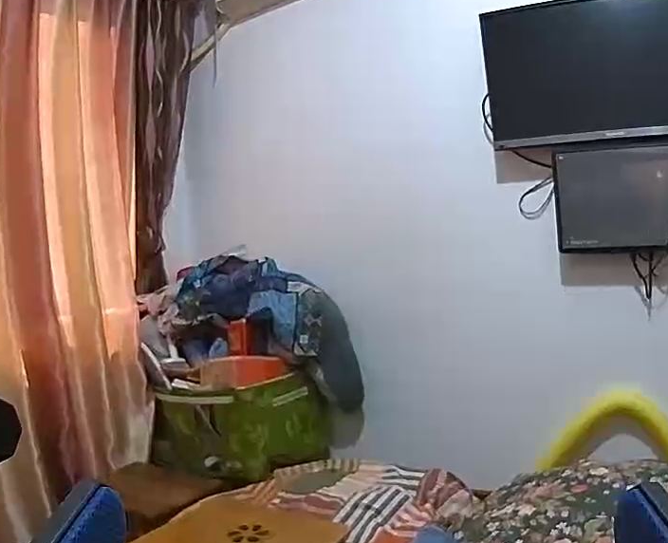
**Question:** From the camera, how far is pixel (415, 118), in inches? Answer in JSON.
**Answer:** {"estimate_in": 74.2}

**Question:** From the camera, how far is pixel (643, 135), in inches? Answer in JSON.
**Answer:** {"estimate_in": 55.5}

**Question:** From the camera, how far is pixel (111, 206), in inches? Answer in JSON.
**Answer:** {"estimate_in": 80.3}

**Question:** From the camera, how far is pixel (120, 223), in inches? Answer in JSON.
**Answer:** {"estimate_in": 81.4}

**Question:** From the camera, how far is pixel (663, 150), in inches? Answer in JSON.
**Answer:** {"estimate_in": 54.2}

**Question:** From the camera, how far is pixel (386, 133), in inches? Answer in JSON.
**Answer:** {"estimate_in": 76.6}

